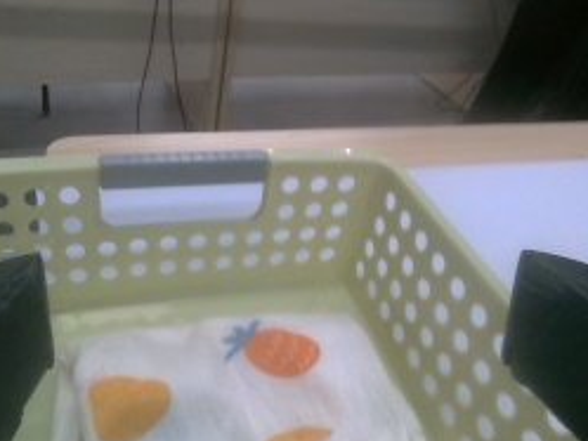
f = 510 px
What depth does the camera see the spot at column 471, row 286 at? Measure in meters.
It's roughly 0.212 meters from the lens.
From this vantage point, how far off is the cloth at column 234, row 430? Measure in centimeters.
Roughly 19.3 centimeters from the viewpoint.
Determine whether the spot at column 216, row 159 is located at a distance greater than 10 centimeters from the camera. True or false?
true
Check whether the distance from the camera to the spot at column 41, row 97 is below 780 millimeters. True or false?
false
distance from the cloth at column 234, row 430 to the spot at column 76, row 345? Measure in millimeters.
Looks like 77 millimeters.
